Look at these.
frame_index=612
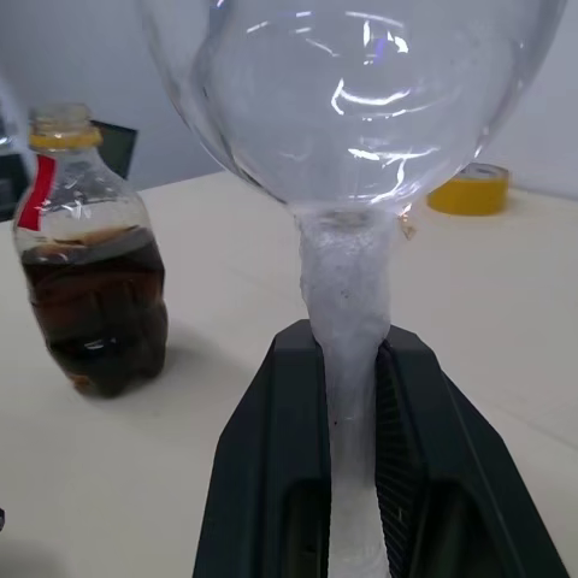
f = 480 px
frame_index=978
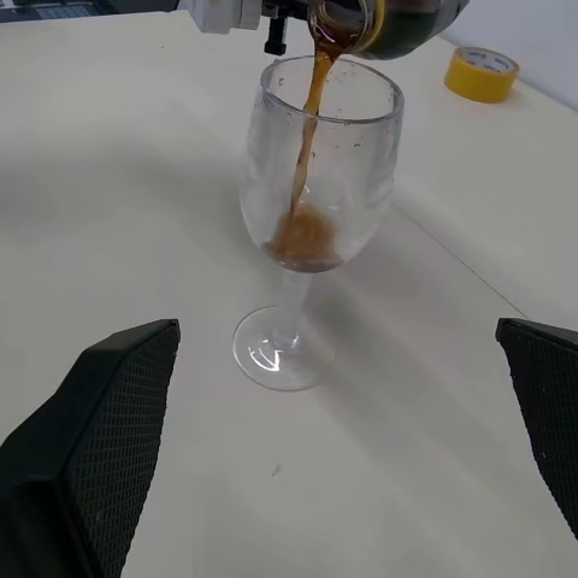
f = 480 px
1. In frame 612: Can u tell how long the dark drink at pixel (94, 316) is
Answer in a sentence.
Measured along its longest side, the dark drink at pixel (94, 316) is about 16.6 centimetres.
